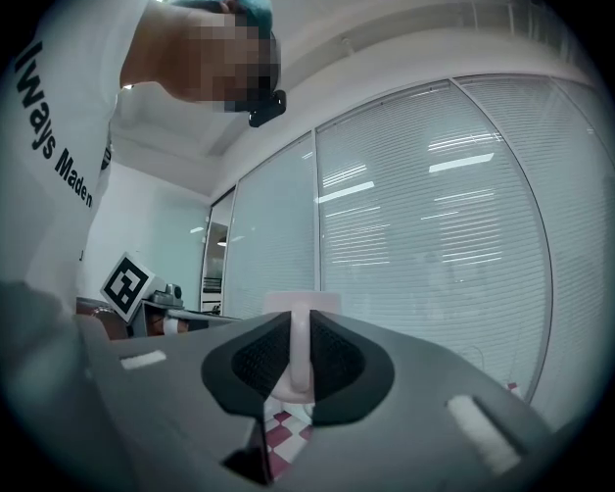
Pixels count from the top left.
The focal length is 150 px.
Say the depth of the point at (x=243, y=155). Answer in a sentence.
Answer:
The z-distance from the camera to the point at (x=243, y=155) is 190.4 centimeters.
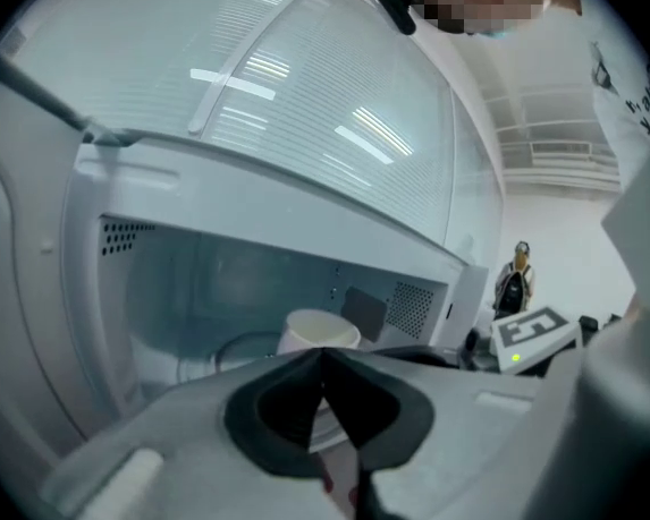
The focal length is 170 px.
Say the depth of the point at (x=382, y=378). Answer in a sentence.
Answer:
The z-distance from the camera to the point at (x=382, y=378) is 6.4 centimeters.
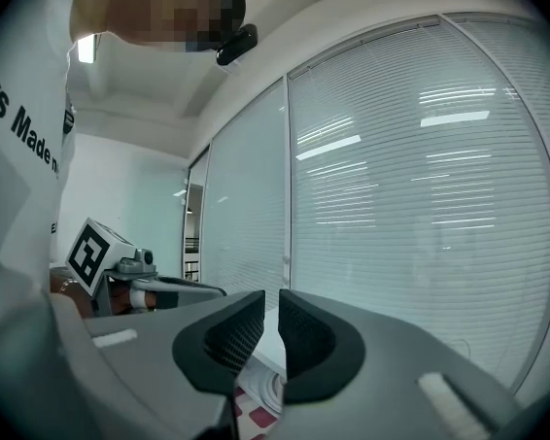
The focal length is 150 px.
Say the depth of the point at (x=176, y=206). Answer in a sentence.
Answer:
The z-distance from the camera to the point at (x=176, y=206) is 233.5 centimeters.
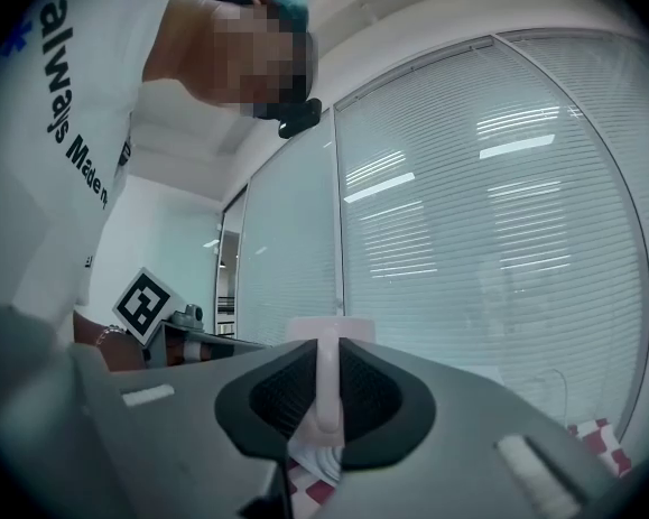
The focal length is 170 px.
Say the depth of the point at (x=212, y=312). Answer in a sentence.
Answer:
The z-distance from the camera to the point at (x=212, y=312) is 227.9 centimeters.
